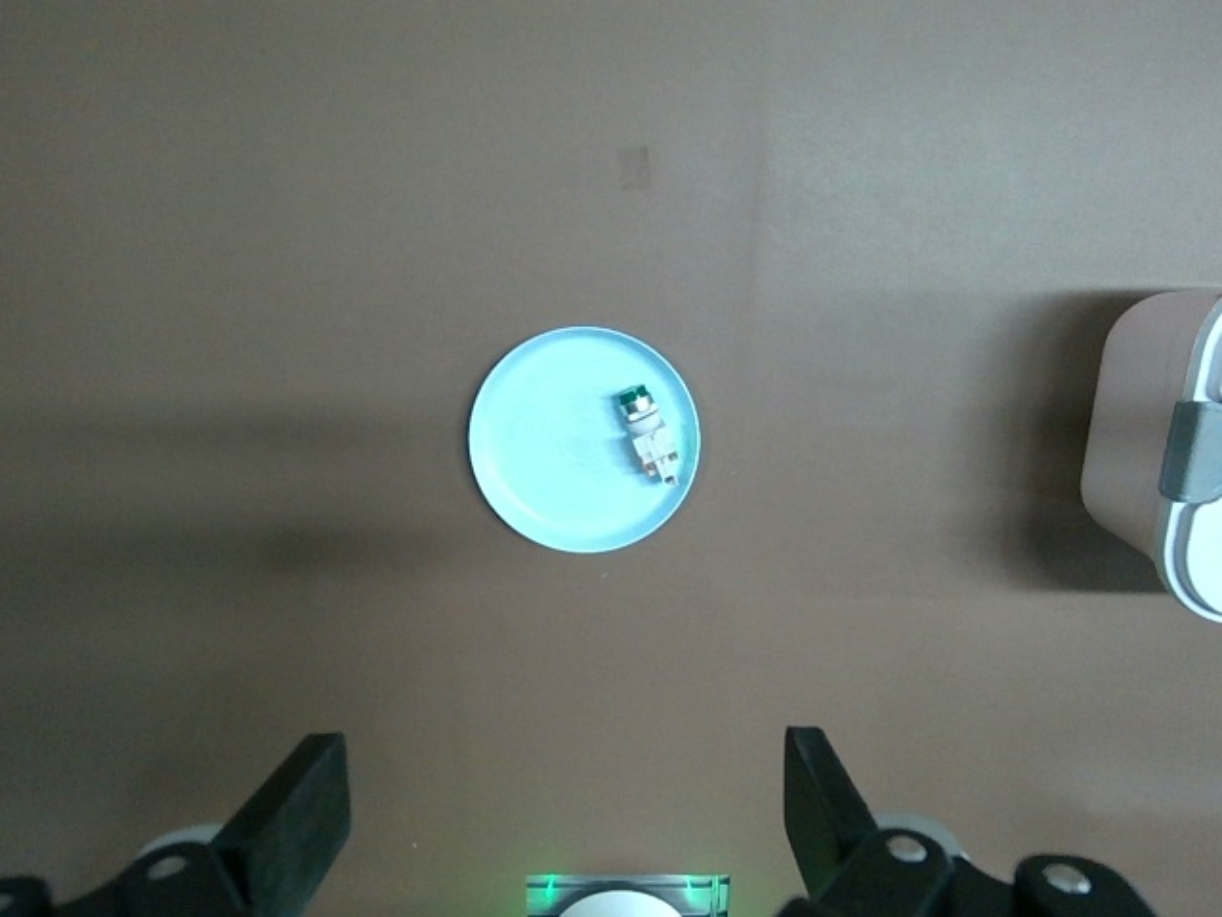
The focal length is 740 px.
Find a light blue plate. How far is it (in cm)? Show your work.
Pixel: (554, 459)
Edge pixels: (468, 439), (699, 439)
Size in the image = 699 - 468 = 231 px
Real size ≈ 18.6 cm
Depth = focal length · real size / size in the image = 740 · 18.6 / 231 = 59.6 cm
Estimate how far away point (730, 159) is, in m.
0.558
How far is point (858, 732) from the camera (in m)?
0.674
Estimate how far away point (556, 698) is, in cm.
66.3
